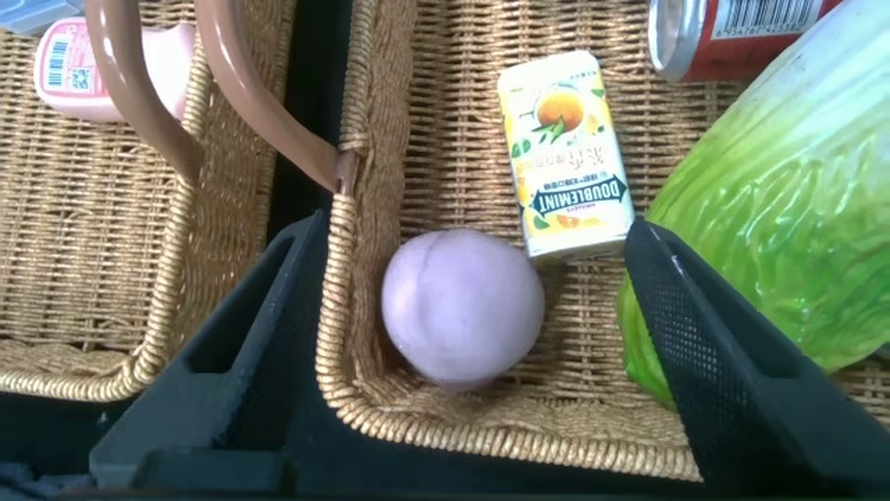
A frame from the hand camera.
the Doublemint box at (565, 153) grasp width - 0.041 m
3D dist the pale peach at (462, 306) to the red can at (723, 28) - 0.143 m
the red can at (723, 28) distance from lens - 0.167 m
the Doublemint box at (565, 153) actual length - 0.081 m
